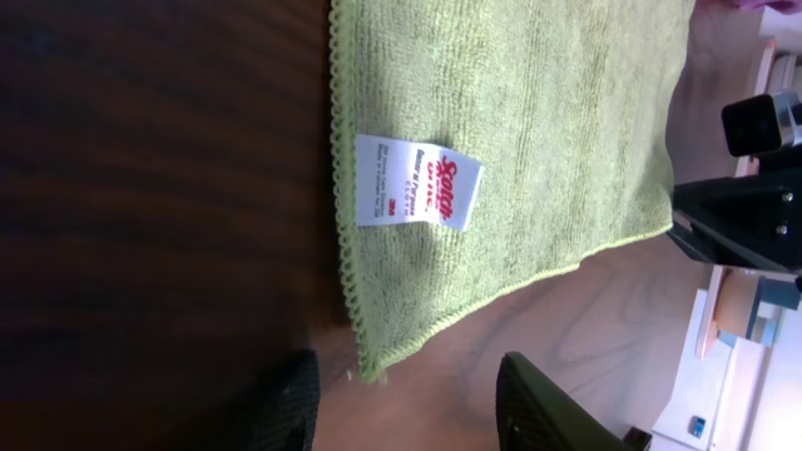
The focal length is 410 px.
Query: Identify the white tag and give its position relative to the camera as x, y, z in cm, using the axes x right, y down, z forward.
Result: (0.4, -1.2, 10.8)
